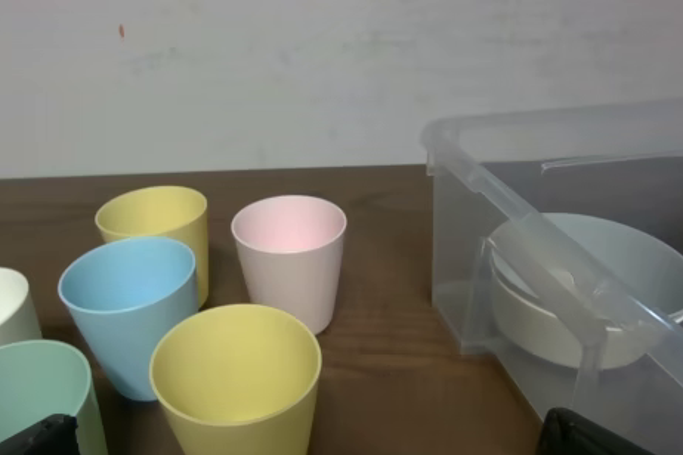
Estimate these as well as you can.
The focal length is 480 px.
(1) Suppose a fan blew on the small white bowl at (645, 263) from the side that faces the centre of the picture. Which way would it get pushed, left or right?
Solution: Right.
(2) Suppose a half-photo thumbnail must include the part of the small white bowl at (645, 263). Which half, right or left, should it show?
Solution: Right.
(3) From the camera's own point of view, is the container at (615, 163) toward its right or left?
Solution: Right.
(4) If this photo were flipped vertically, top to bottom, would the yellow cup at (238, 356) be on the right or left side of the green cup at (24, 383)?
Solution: Right.
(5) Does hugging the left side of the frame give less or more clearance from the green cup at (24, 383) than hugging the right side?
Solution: Less.
